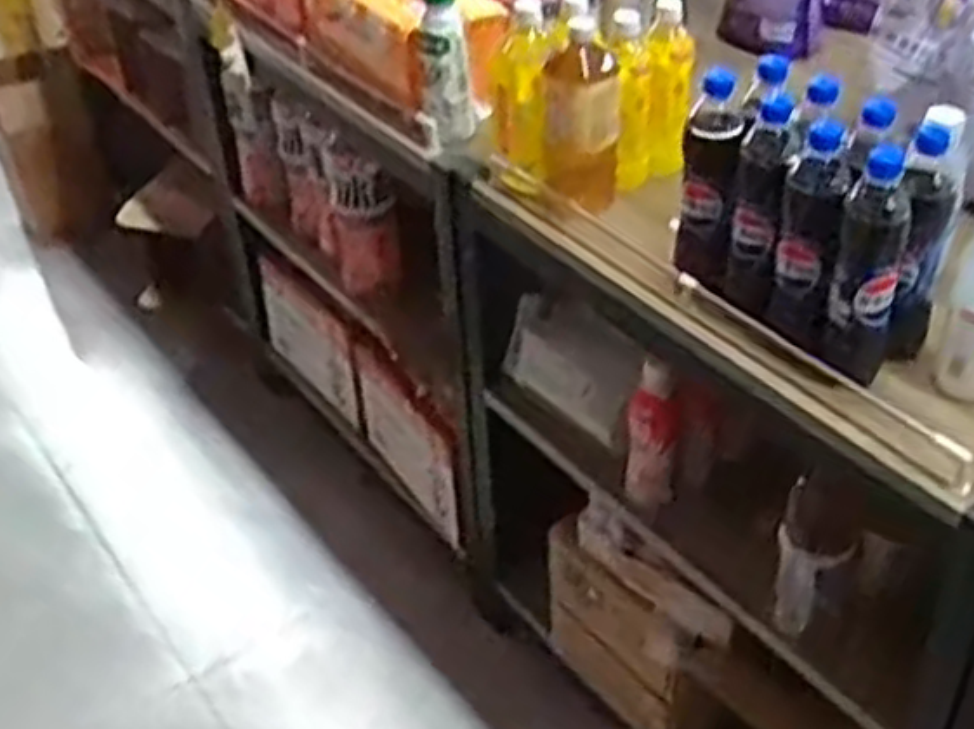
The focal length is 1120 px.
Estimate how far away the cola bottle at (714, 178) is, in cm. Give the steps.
Edge pixels: (724, 68), (692, 277)
Physical size ≈ 21.2 cm
Apparent size = sqrt((724 - 692)^2 + (277 - 68)^2) = 211 px
Distance = focal length * physical size / apparent size = 1120 * 21.2 / 211 = 112.5 cm
